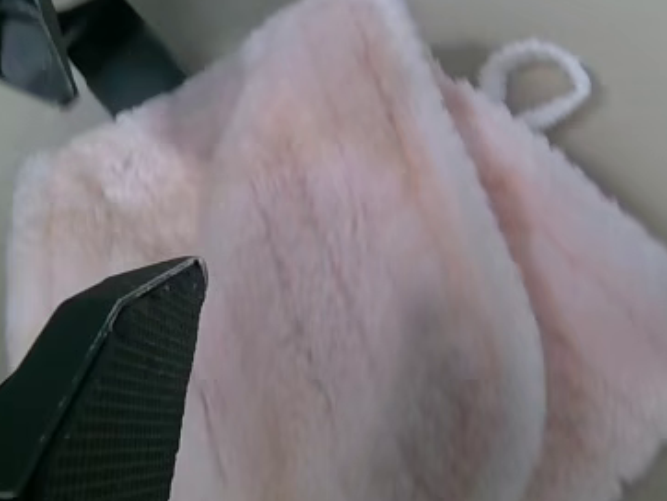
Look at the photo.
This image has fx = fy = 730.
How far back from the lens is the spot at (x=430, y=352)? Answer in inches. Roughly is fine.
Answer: Approx. 6 inches.
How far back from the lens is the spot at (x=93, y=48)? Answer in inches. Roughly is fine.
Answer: Approx. 9 inches.
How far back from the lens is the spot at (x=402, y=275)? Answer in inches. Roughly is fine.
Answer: Approx. 7 inches.
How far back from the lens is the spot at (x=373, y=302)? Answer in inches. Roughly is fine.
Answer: Approx. 6 inches.
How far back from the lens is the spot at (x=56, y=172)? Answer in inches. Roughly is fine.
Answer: Approx. 8 inches.
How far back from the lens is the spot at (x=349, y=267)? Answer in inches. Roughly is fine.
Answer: Approx. 7 inches.
